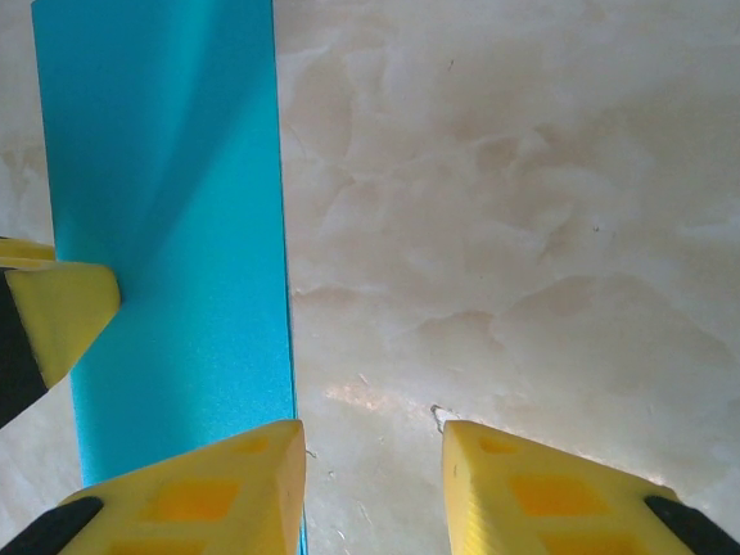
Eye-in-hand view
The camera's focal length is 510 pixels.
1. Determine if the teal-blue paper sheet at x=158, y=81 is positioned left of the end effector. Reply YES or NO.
YES
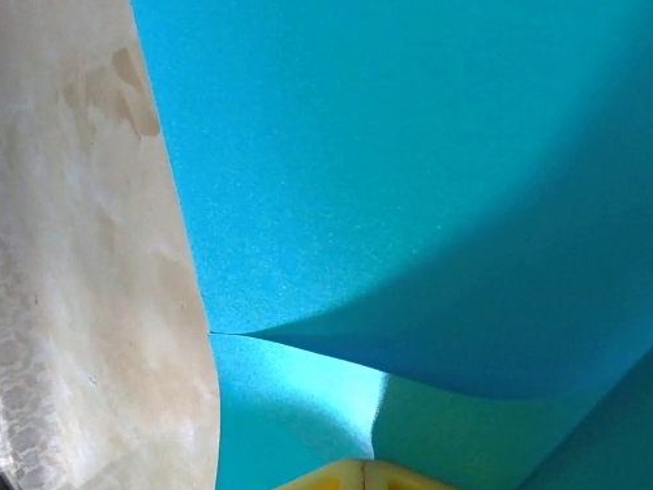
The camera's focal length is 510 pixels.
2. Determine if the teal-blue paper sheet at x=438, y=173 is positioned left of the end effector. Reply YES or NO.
NO
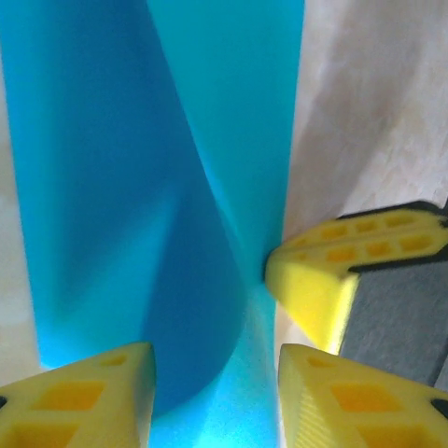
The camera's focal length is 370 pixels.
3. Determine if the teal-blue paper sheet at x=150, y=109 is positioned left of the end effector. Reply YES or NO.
YES
